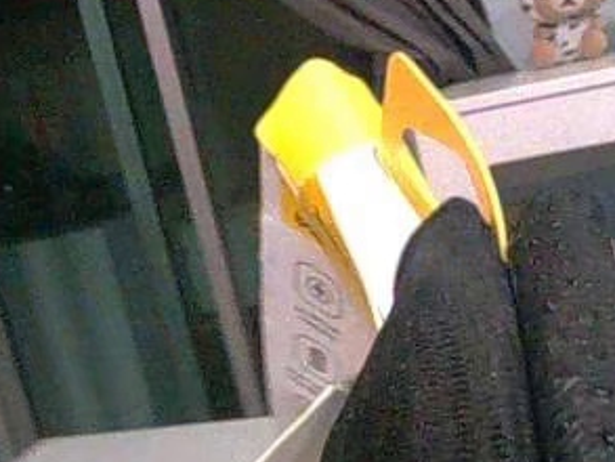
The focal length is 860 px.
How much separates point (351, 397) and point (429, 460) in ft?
0.045

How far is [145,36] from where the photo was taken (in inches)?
56.78

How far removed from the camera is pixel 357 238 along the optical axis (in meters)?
0.132

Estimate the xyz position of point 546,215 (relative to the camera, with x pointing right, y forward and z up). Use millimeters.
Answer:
(26, 88, 2)

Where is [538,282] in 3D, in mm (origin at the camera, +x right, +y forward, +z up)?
(21, 75, -5)

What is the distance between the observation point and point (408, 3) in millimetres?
1194

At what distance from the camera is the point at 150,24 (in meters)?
1.431

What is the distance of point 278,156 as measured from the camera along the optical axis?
0.504 ft

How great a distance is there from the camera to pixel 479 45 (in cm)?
119.2

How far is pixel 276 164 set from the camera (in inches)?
6.11

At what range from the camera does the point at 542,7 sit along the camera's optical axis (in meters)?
1.074

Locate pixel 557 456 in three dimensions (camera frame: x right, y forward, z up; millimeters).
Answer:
(18, 59, -16)

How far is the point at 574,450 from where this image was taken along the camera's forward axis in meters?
0.059
